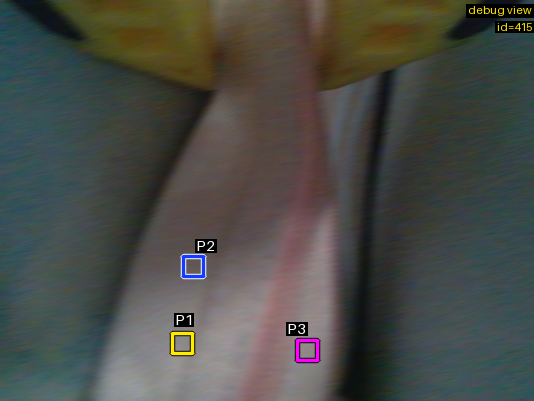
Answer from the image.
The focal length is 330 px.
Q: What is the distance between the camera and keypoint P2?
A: That's 7.5 cm.
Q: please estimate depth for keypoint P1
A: Keypoint P1 sits about 6.9 cm away.
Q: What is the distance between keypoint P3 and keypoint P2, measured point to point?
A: Roughly 3.1 cm.
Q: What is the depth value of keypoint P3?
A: 6.9 cm or so.
